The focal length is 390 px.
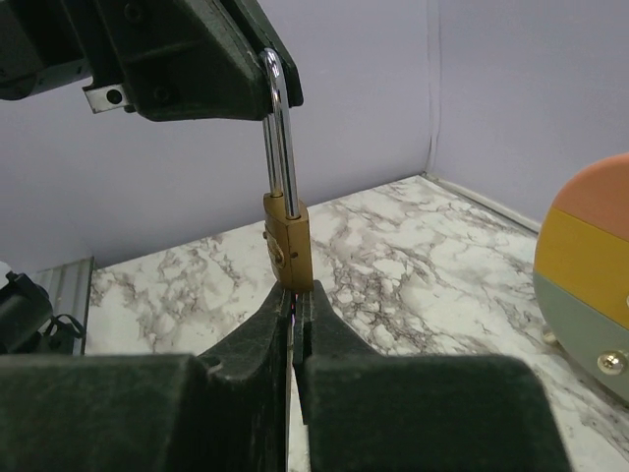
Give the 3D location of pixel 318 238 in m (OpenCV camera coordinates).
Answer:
(0.005, 0.001, 0.706)

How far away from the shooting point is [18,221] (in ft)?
2.123

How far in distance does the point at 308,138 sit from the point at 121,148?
34.4 centimetres

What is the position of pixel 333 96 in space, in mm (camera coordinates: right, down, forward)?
(34, -278, 763)

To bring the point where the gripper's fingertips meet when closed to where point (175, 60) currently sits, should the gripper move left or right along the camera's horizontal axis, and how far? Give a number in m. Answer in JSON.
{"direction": "left", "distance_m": 0.046}

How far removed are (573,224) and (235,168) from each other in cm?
57.0

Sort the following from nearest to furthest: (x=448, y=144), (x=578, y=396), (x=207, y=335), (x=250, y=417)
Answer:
(x=250, y=417) < (x=578, y=396) < (x=207, y=335) < (x=448, y=144)

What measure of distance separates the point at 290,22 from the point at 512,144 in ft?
1.464

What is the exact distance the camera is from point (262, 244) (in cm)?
70.8

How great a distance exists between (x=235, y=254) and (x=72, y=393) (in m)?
0.668

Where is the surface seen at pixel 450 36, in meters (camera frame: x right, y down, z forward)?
(0.260, -0.389, 0.743)

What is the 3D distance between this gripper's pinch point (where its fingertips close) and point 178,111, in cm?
8.3

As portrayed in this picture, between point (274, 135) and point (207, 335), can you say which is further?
point (207, 335)

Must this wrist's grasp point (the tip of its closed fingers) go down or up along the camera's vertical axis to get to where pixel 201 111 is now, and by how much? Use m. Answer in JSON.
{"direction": "up", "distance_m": 0.065}

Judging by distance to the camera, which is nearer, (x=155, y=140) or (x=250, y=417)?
(x=250, y=417)

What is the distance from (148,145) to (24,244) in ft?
0.914

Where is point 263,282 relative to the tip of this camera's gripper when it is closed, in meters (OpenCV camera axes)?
(-0.076, 0.052, 0.462)

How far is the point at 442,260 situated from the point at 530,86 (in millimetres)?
314

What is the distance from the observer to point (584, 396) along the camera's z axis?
397mm

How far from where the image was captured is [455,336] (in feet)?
1.580

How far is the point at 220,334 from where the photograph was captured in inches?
20.67

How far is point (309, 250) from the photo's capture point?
13.1cm

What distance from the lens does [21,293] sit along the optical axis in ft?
1.365

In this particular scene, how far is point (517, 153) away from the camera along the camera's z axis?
680mm

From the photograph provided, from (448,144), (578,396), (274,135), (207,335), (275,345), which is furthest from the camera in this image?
(448,144)

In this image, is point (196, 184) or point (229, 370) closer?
point (229, 370)

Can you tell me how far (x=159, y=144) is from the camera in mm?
677
